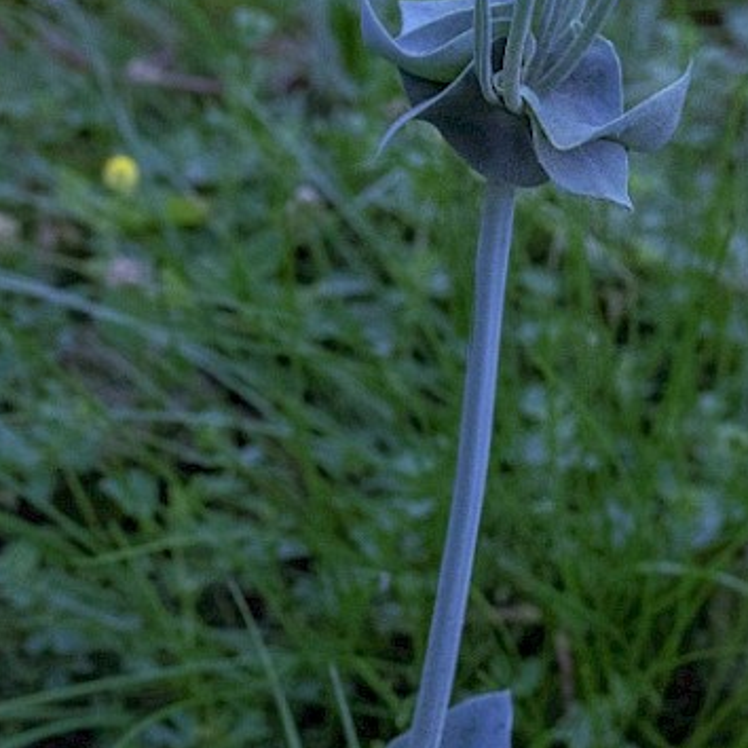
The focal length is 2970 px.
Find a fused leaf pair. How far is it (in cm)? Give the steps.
Pixel: (541, 117)
Endpoints: (362, 34), (656, 151)
Apparent span = sqrt((656 - 362)^2 + (151 - 34)^2) = 316 px
True span: about 3.4 cm
Depth = focal length * true span / apparent span = 2970 * 3.4 / 316 = 32.0 cm
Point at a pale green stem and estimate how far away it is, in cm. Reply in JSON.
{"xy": [425, 702], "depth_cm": 33.8}
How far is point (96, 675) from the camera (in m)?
0.462
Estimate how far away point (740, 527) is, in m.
0.458
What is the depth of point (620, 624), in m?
0.458
